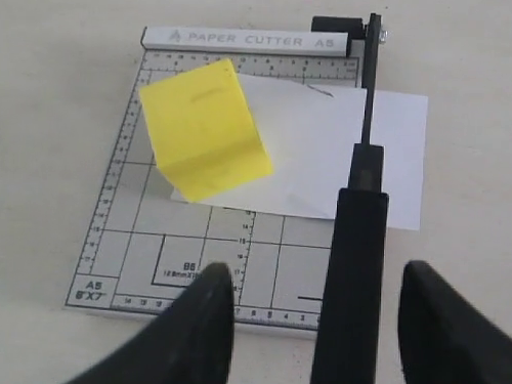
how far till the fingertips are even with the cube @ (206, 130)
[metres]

about 0.187 m

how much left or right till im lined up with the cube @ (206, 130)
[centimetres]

left 6.4 cm

